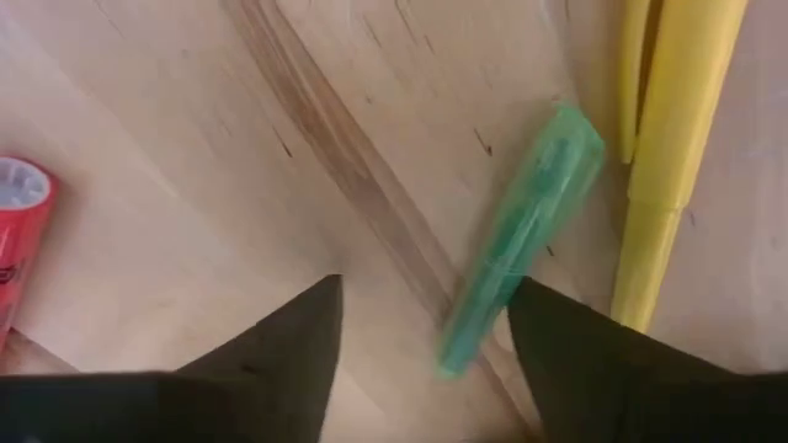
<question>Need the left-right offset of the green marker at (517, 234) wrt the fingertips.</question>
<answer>Roughly 2.0 cm to the right for the green marker at (517, 234).</answer>
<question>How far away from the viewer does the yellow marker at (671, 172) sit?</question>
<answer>Depth: 8.0 cm.</answer>
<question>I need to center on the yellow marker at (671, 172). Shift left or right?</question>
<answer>Easy: right.</answer>
